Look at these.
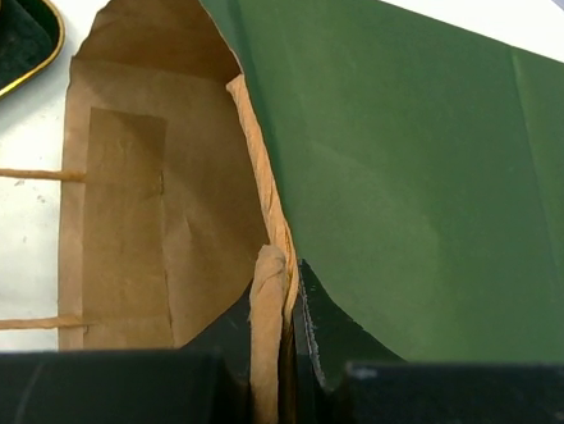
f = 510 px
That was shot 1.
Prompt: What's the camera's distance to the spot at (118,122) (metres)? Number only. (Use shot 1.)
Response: 0.283

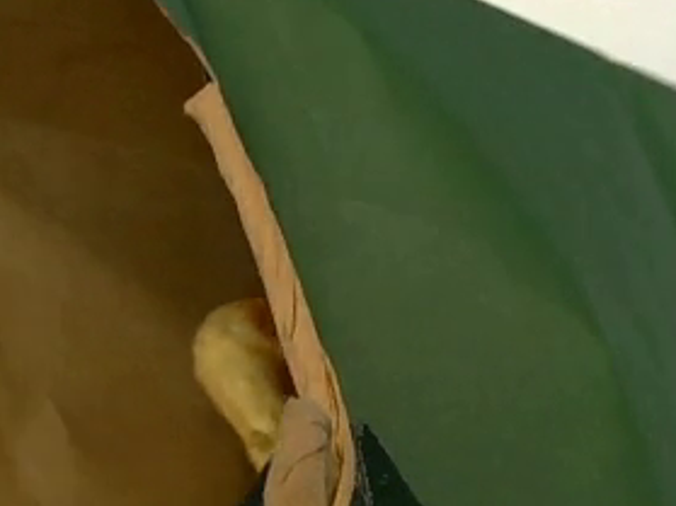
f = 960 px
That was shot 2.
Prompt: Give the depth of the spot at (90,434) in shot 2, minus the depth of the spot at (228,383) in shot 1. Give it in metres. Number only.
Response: 0.223

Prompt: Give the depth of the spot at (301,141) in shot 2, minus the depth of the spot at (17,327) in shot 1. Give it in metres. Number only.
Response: -0.119

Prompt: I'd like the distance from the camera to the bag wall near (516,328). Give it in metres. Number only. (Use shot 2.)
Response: 0.196

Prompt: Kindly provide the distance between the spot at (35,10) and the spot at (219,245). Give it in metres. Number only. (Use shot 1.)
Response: 0.198

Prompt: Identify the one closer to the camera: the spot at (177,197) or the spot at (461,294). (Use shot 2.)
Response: spot at (461,294)

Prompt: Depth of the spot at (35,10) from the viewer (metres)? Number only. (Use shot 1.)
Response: 0.320

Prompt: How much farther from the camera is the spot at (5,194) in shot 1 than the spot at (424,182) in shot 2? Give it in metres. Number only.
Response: 0.109

